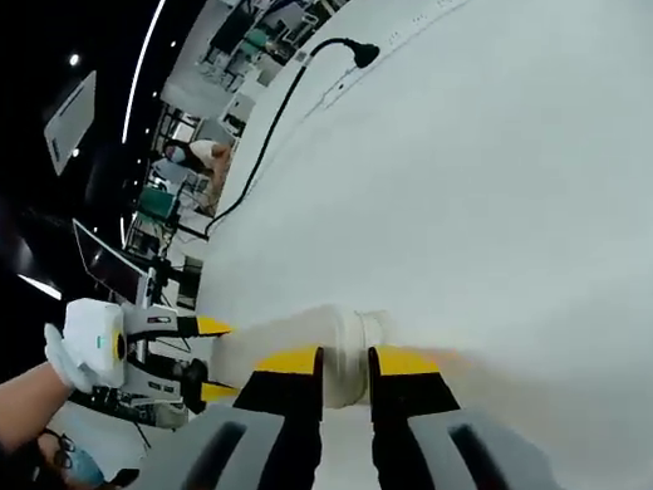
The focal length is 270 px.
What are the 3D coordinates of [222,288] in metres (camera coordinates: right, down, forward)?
(-0.171, 0.073, 0.411)

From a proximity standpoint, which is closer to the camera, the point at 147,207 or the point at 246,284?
the point at 246,284

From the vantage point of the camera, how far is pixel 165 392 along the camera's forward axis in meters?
0.197

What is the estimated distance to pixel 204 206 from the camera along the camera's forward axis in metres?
2.151

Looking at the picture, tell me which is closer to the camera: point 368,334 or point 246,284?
point 368,334

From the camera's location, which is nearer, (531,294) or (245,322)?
(531,294)

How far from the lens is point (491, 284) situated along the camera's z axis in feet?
0.343

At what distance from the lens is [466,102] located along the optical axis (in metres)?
0.143

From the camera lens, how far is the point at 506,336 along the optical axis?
91 mm

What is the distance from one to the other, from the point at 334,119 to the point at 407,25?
165 millimetres

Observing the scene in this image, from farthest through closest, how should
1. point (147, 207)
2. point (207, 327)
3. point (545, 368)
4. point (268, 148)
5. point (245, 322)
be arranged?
point (147, 207) > point (268, 148) > point (245, 322) > point (207, 327) > point (545, 368)

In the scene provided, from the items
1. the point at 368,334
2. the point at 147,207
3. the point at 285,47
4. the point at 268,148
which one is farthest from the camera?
the point at 285,47

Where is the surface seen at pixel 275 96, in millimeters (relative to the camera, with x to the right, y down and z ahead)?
(-145, -404, 635)

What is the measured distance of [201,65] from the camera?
489.8cm

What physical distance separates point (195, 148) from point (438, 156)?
239.8 centimetres

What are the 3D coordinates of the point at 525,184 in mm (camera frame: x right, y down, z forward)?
(98, -29, 101)

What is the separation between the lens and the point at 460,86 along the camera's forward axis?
0.493ft

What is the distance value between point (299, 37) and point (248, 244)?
4.955 metres

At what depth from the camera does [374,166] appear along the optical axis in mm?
200

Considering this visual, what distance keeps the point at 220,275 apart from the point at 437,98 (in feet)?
1.393

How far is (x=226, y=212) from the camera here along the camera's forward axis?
52.6cm

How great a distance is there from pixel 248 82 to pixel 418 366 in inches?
158.12

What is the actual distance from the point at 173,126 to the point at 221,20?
2872 millimetres
